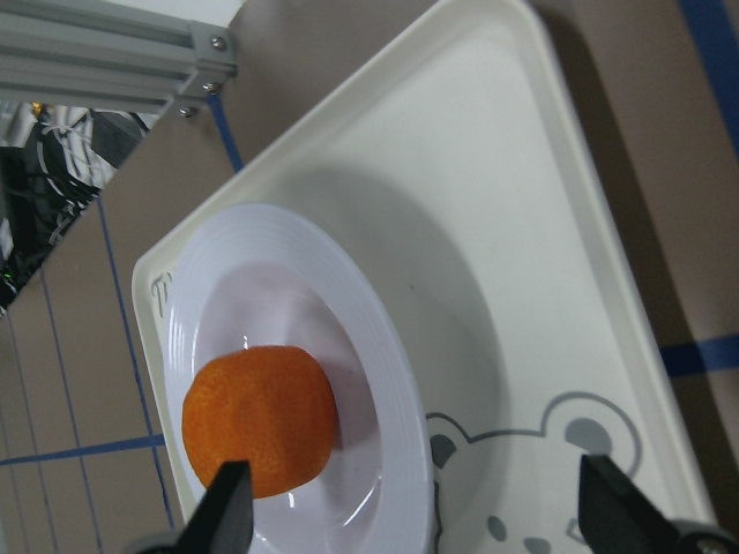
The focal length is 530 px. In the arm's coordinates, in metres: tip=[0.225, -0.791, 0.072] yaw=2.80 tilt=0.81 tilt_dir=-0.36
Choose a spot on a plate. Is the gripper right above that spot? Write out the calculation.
Plate: pixel (262, 277)
Where the gripper would land: (526, 419)
Offset right in the picture ~ -0.141 m
Offset up in the picture ~ 0.050 m
Picture right, in the arm's axes = (cos(yaw), sin(yaw)) = (cos(2.80), sin(2.80)) = (-0.942, 0.335)
Picture up, in the arm's axes = (-sin(yaw), cos(yaw)) = (-0.335, -0.942)
Move = offset right * picture right + offset up * picture up = -0.141 * (-0.942, 0.335) + 0.050 * (-0.335, -0.942) = (0.116, -0.094) m
Target = tip + move = (0.225, -0.791) + (0.116, -0.094) = (0.341, -0.885) m
Length of the move = sqrt(0.116**2 + (-0.094)**2) = 0.149 m
Lined up (within 0.02 m)? 0.149 >= 0.02, so no
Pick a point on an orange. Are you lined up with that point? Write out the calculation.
Orange: pixel (260, 406)
Where the gripper would land: (526, 419)
Offset right in the picture ~ -0.101 m
Offset up in the picture ~ -0.005 m (measured parallel to the ground, though from here the point appears above the landing spot)
Picture right, in the arm's axes = (cos(yaw), sin(yaw)) = (cos(2.80), sin(2.80)) = (-0.942, 0.335)
Picture up, in the arm's axes = (-sin(yaw), cos(yaw)) = (-0.335, -0.942)
Move = offset right * picture right + offset up * picture up = -0.101 * (-0.942, 0.335) + (-0.005) * (-0.335, -0.942) = (0.097, -0.029) m
Target = tip + move = (0.225, -0.791) + (0.097, -0.029) = (0.322, -0.820) m
Length of the move = sqrt(0.097**2 + (-0.029)**2) = 0.101 m
Lined up (within 0.02 m)? 0.101 >= 0.02, so no
